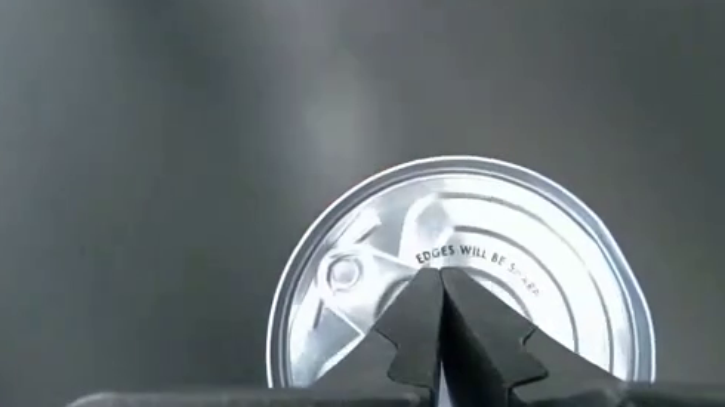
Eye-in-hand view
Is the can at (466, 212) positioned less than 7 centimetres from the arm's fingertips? Yep.
